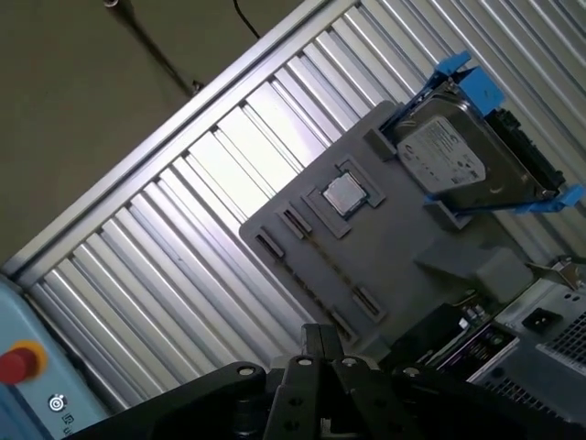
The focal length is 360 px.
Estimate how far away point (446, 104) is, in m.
0.23
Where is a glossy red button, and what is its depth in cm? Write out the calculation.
Position in the image: (19, 364)
Opposite edges: (19, 348), (19, 382)
Apparent size = 382 - 348 = 34 px
True size ≈ 2.9 cm
Distance from the camera = focal length × true size / apparent size = 360 × 2.9 / 34 = 30.7 cm
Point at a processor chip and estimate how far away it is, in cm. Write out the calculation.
Position in the image: (344, 192)
Opposite edges: (333, 180), (356, 207)
Apparent size = √((356 - 333)² + (207 - 180)²) = 35 px
True size ≈ 3.5 cm
Distance from the camera = focal length × true size / apparent size = 360 × 3.5 / 35 = 36.0 cm
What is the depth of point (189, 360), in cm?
37.3
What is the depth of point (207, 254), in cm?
37.2
